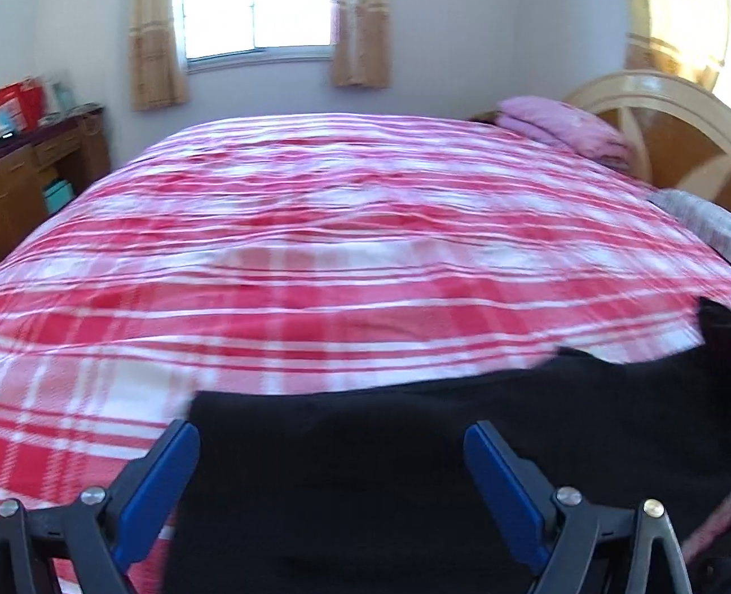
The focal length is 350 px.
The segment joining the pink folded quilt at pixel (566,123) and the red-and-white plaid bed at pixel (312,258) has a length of 1.362 metres.
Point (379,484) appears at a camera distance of 0.140 metres.
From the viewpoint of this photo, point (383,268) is 0.307 metres away.
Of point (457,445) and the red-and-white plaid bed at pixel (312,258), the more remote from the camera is the red-and-white plaid bed at pixel (312,258).
